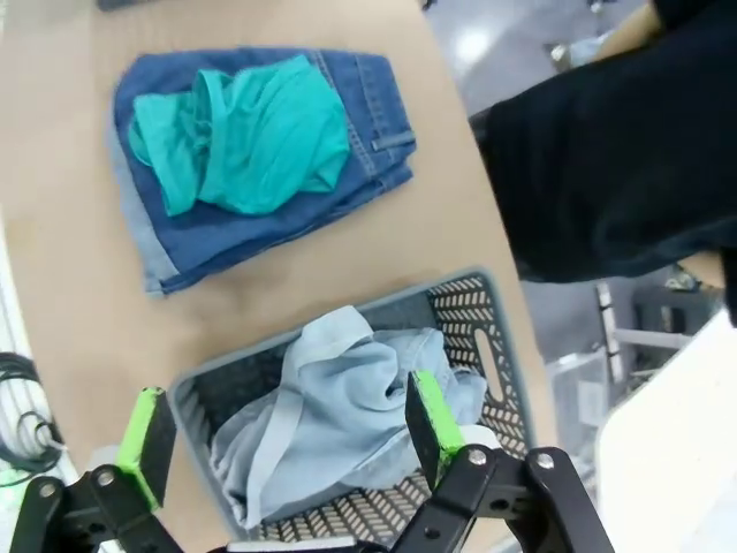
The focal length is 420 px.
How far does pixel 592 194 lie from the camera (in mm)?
478

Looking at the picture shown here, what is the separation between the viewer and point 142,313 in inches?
15.61

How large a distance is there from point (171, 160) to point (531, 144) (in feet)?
1.565

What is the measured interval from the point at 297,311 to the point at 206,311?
9.9 centimetres

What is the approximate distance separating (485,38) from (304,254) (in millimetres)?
1607

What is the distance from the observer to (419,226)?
0.493 meters

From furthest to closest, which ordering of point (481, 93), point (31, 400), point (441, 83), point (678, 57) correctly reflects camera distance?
point (481, 93)
point (441, 83)
point (31, 400)
point (678, 57)

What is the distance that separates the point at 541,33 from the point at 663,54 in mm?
1711

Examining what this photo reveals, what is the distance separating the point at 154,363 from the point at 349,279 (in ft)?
0.774

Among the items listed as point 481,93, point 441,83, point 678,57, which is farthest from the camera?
point 481,93

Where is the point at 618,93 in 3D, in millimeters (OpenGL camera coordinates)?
(300, 229, -398)

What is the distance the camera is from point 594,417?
149.8cm

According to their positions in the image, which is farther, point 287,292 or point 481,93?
point 481,93

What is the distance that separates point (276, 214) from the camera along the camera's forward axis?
40.0cm

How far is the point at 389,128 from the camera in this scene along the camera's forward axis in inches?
17.89

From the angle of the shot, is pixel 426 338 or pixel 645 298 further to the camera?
pixel 645 298

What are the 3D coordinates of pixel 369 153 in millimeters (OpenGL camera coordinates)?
(0, 144, -443)

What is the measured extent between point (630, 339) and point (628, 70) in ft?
4.762

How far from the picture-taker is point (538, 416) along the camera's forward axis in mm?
542

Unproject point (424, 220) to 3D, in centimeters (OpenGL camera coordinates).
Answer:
(6.6, 7.7, -49.5)

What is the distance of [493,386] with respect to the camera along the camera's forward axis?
0.415m

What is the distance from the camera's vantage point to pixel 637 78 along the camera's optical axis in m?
0.368
